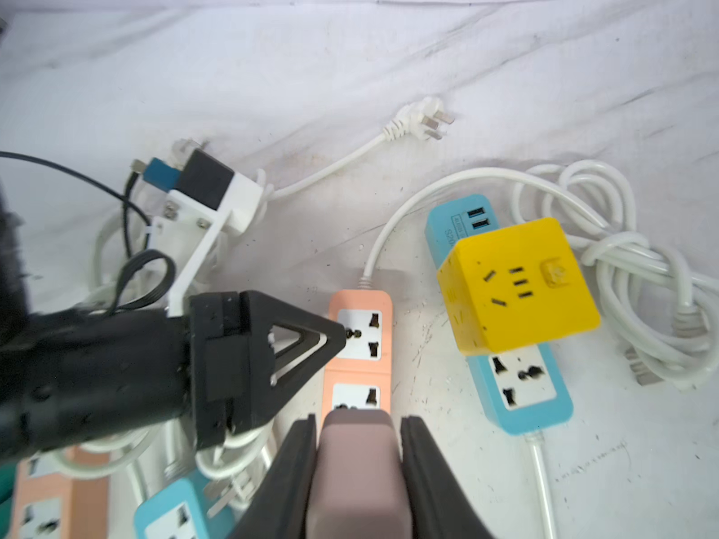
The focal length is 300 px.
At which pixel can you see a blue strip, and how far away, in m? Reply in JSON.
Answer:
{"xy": [523, 418], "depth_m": 0.200}

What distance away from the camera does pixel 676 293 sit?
19.7cm

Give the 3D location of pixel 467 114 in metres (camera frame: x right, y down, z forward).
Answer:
(0.106, -0.142, 0.295)

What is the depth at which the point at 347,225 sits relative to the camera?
0.924 feet

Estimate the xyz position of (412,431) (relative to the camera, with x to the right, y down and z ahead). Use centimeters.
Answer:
(1.5, 4.3, 8.7)

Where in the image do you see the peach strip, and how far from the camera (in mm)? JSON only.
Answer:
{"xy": [357, 371], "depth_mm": 220}

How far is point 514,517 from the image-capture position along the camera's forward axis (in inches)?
8.36

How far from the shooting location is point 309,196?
0.968 ft

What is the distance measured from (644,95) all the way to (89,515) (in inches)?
22.41

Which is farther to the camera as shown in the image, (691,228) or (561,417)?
(691,228)

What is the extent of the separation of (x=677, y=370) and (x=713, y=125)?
0.219 meters

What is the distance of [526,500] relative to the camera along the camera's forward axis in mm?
214

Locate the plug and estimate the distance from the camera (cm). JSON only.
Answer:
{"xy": [357, 466], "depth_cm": 7.5}

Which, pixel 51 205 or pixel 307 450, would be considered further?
pixel 51 205

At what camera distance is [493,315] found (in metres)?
0.159

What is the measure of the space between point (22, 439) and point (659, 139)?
1.517 feet

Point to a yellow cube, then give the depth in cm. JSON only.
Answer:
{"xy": [519, 284], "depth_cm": 16.2}

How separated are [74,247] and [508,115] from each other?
46.2 cm

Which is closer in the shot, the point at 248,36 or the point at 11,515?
the point at 11,515

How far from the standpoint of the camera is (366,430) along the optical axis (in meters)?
0.085

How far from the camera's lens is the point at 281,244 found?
0.286 meters
